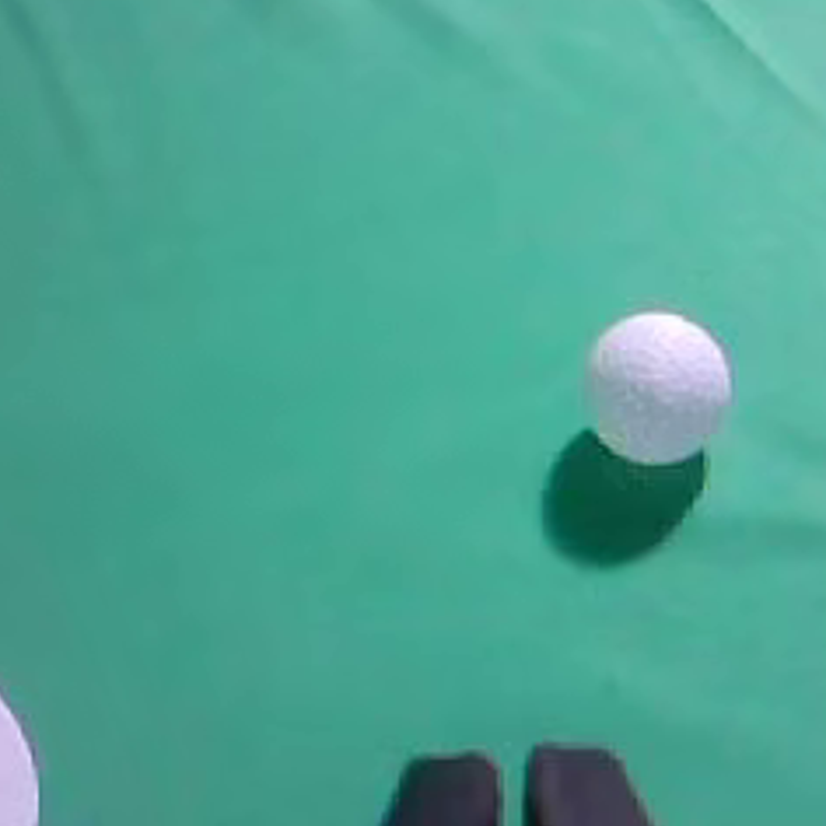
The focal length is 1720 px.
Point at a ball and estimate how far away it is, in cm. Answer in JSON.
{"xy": [663, 386], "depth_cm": 43.9}
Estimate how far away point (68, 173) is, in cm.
57.7
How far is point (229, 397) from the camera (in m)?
0.50
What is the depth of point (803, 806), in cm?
39.4
